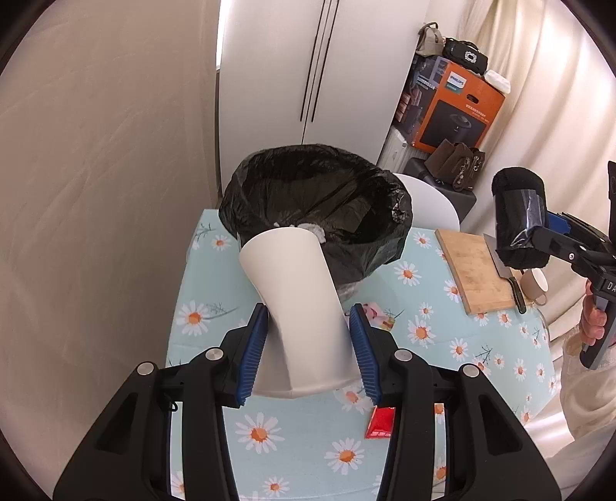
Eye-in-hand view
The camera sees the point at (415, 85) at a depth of 95.0 cm.
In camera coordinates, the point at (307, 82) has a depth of 100.6 cm.
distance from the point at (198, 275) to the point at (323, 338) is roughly 35.4 cm
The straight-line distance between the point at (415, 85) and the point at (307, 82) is 58.3 cm.
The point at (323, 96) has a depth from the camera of 107.1 cm.
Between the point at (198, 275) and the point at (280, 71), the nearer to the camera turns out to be the point at (198, 275).
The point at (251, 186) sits 34.9 cm from the camera.
